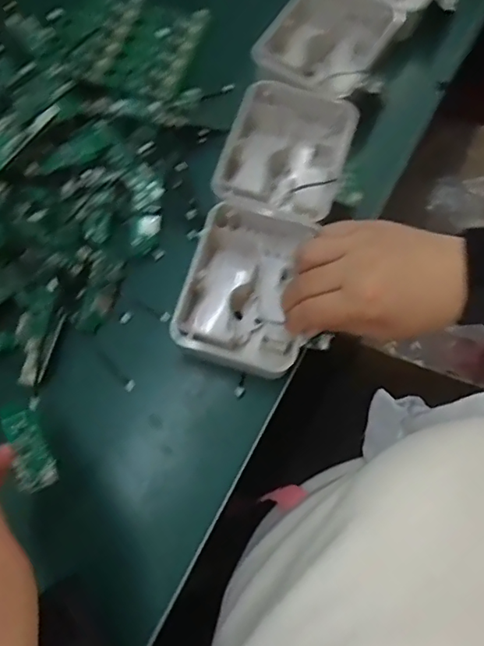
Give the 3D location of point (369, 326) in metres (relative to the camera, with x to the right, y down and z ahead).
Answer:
(0.089, 0.002, 0.363)

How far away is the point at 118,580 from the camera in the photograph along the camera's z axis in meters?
0.383

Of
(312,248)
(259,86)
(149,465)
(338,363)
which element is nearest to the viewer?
(312,248)

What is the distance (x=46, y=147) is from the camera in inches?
16.89

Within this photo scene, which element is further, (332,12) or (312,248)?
(332,12)

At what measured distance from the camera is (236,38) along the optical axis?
2.874ft

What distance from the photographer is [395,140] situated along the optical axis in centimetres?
50.5

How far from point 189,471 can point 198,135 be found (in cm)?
30.6

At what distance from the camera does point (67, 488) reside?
397 mm

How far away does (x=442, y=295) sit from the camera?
13.71 inches

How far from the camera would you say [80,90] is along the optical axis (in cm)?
48.2

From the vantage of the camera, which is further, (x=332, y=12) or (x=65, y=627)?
(x=332, y=12)

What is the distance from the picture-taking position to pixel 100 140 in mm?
451

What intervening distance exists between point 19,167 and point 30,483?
247mm

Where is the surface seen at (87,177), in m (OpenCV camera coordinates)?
(-0.135, -0.128, 0.452)

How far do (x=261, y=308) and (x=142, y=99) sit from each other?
23.3cm

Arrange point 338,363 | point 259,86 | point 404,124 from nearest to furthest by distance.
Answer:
point 259,86
point 404,124
point 338,363

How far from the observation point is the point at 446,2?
20.28 inches

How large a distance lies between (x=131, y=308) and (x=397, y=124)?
31.3cm

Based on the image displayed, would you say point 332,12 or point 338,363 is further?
point 338,363

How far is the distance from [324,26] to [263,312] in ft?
0.988

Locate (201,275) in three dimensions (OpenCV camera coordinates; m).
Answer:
(-0.032, -0.038, 0.413)

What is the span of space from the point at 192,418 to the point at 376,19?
422 mm
